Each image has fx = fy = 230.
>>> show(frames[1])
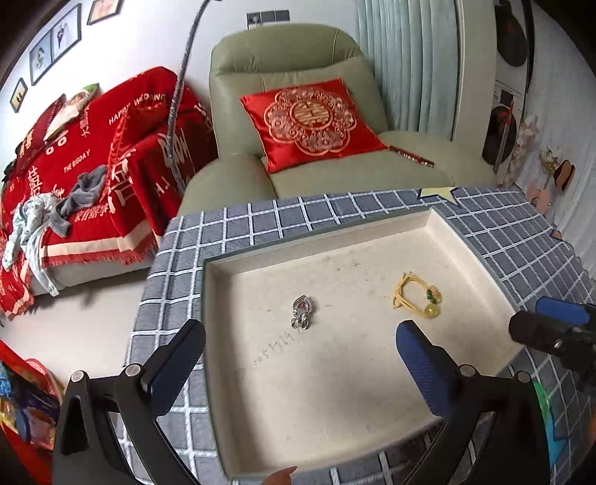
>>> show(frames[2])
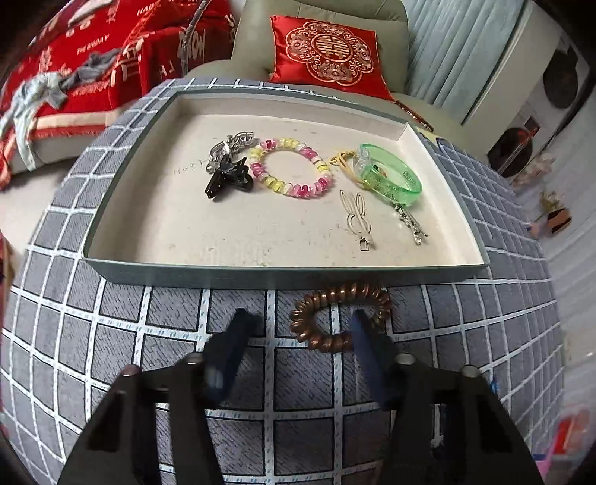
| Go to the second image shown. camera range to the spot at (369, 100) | 22 inches. |
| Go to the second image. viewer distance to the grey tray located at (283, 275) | 4 inches. |
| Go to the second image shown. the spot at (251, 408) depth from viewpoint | 4 inches. |
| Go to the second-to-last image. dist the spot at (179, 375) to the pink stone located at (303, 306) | 6 inches. |
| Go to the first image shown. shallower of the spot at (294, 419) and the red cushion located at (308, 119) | The spot at (294, 419). |
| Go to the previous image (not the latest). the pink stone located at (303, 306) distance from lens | 8 inches. |
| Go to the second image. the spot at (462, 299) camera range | 7 inches. |
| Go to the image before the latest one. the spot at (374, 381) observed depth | 6 inches. |
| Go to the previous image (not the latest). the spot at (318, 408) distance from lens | 6 inches. |
